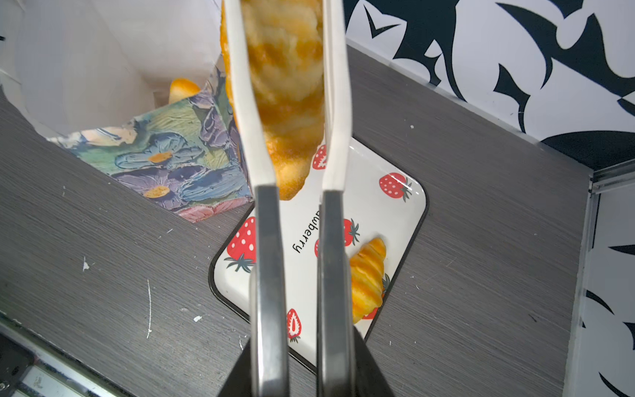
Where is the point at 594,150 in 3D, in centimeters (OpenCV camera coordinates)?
(54.7, -8.8, 50.8)

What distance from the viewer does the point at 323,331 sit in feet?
0.221

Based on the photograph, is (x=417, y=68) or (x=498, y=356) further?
(x=417, y=68)

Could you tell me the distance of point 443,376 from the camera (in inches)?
16.15

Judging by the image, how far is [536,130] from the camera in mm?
523

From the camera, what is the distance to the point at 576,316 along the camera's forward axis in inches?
18.42

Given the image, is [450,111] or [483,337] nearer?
[483,337]

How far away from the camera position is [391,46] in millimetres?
519

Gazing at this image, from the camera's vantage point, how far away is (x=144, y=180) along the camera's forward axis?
241 mm

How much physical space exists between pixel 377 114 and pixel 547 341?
1.592 ft

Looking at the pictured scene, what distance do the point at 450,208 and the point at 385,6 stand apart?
376 mm

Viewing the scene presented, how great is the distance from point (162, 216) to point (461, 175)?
56.1 cm

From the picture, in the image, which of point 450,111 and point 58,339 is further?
point 450,111

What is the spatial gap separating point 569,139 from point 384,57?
399 mm

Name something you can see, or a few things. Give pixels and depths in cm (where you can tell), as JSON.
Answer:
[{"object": "bag", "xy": [159, 155], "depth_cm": 21.3}, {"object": "tray", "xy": [389, 208], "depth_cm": 46.4}, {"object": "long bread", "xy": [281, 67]}]

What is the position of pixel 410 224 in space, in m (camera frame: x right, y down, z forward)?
(0.170, 0.044, 0.461)

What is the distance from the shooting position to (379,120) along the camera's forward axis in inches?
20.24

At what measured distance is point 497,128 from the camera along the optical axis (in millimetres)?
550
